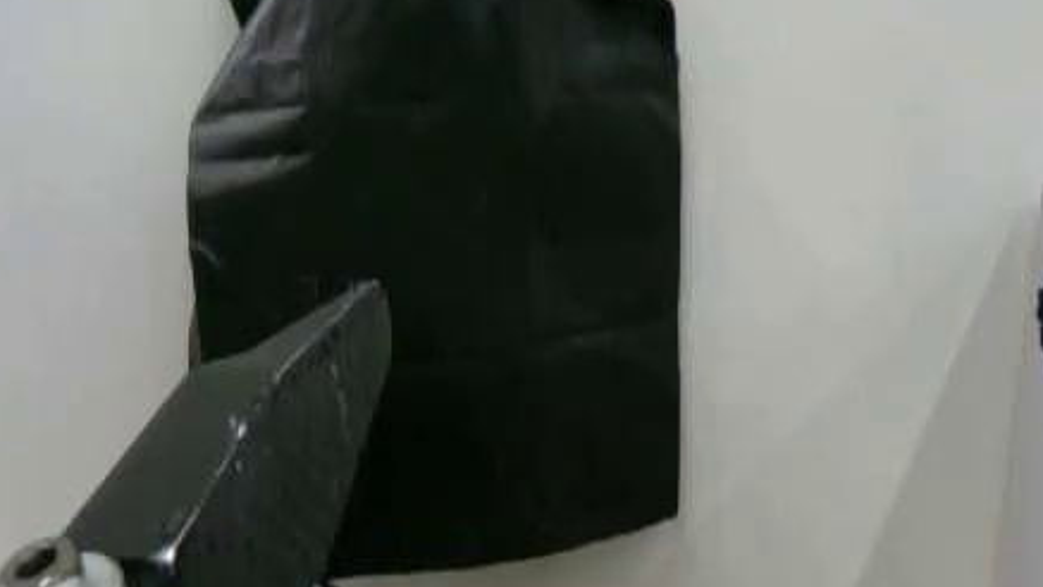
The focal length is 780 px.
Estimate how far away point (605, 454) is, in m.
0.559
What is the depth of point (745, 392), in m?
0.593
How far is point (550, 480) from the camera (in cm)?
55.6
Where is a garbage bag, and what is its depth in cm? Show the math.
Pixel: (397, 60)
Endpoints: (192, 145), (679, 145)
Span in pixels = 679 - 192 = 487 px
Physical span ≈ 30.8 cm
Distance = focal length · physical span / span in pixels = 780 · 30.8 / 487 = 49.3 cm
